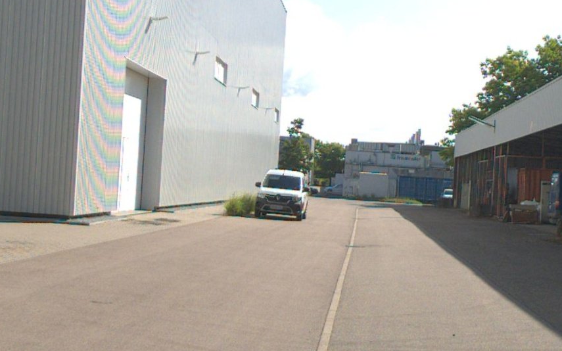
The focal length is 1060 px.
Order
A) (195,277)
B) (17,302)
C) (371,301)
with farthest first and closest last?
(195,277) → (371,301) → (17,302)

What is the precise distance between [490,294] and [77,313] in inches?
264

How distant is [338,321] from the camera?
12321 millimetres

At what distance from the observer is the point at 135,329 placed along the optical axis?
1032 cm

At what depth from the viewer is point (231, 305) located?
12807mm

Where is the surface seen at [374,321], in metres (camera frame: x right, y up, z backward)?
(1.09, -1.61, -12.22)

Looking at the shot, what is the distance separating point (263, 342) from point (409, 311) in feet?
11.3

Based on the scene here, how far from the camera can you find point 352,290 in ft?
51.4

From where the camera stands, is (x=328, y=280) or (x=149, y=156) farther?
(x=149, y=156)

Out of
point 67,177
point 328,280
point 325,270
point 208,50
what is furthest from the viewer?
point 208,50

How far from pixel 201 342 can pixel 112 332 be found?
2.81 ft

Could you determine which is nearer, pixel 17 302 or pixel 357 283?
pixel 17 302

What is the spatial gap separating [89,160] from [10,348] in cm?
1902

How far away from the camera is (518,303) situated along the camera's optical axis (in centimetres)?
1440

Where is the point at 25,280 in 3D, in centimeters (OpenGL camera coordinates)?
(-322, -127, -1367)

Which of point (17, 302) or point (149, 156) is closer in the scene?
point (17, 302)

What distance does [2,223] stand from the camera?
25.1 metres

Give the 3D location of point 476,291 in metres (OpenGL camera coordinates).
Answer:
(2.95, -1.67, -15.92)

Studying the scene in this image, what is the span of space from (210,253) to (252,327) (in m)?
9.55

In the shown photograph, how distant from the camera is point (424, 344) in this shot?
10437 mm

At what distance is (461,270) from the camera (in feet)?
64.8

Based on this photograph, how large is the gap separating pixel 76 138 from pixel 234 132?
102 ft

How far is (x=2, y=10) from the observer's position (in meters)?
26.6
